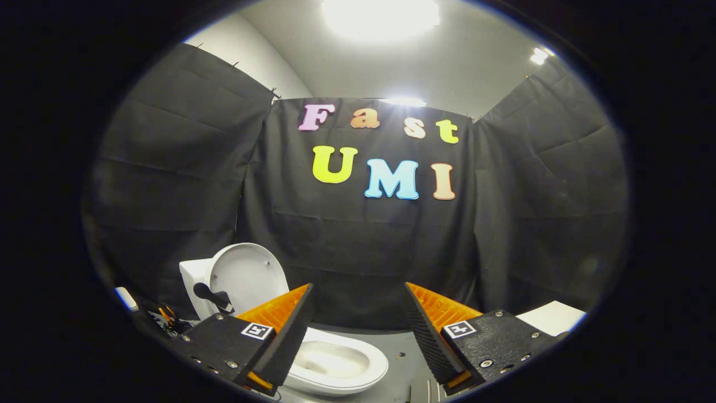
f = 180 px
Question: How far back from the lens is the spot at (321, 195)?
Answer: 119.8 cm

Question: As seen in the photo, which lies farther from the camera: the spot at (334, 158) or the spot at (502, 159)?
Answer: The spot at (334, 158)

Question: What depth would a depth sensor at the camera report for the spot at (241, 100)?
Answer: 108.2 cm

